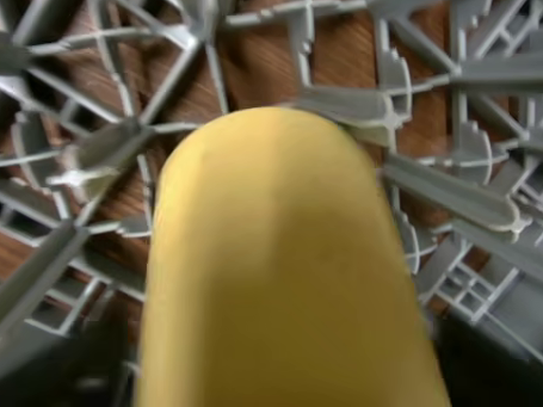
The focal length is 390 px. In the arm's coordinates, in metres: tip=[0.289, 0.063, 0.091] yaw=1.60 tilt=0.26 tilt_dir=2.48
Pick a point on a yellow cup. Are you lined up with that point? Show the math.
Yellow cup: at (281, 252)
Spot straight below the gripper: (246, 215)
Offset right in the picture ≈ -0.001 m
Offset up in the picture ≈ 0.026 m (measured in the arm's xy plane; from this camera angle, the point appears below the landing spot)
Picture right, in the arm's axes = (cos(yaw), sin(yaw)) = (cos(1.60), sin(1.60)) = (-0.029, 1.000)
Picture up, in the arm's axes = (-sin(yaw), cos(yaw)) = (-1.000, -0.029)
Move = offset right * picture right + offset up * picture up = -0.001 * (-0.029, 1.000) + 0.026 * (-1.000, -0.029) = (-0.026, -0.002) m
Goal = tip + move = (0.289, 0.063) + (-0.026, -0.002) = (0.263, 0.061) m
Length of the move = sqrt((-0.026)^2 + (-0.002)^2) = 0.026 m
Lined up (within 0.02 m)? 0.026 >= 0.02, so no
